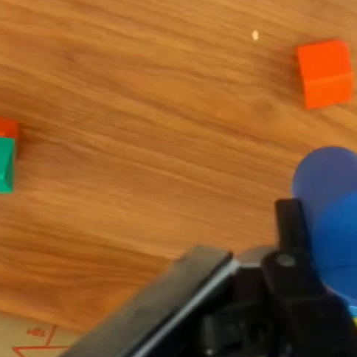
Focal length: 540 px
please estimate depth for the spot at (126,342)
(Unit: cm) 9.9
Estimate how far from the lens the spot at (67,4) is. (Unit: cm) 37.0
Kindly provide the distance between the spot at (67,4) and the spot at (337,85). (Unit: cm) 18.4
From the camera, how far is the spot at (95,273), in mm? 437
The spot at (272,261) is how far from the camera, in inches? 4.9
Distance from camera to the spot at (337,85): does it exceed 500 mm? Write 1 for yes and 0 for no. 0
